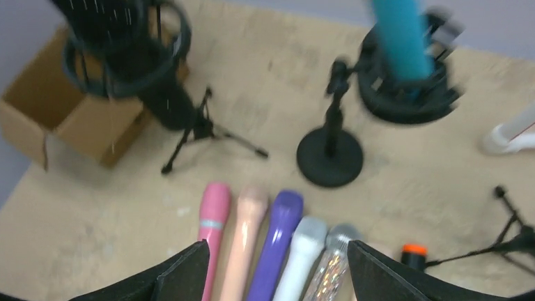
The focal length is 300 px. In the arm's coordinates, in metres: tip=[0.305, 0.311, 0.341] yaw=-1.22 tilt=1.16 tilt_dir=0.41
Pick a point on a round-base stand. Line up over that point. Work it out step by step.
Round-base stand: pixel (329, 161)
Going straight down, the gripper lands at: (308, 285)
Offset right in the image ≈ 0.043 m
Offset up in the image ≈ 0.185 m
Image right, in the arm's axes = (cos(yaw), sin(yaw)) = (cos(-1.22), sin(-1.22)) = (0.344, -0.939)
Image up, in the arm's axes = (-sin(yaw), cos(yaw)) = (0.939, 0.344)
Move = offset right * image right + offset up * image up = 0.043 * (0.344, -0.939) + 0.185 * (0.939, 0.344) = (0.189, 0.023) m
New position = tip + move = (0.305, 0.311) + (0.189, 0.023) = (0.494, 0.334) m
Distance to move = sqrt(0.189^2 + 0.023^2) = 0.190 m
Lined up already (within 0.02 m)? 0.190 >= 0.02, so no
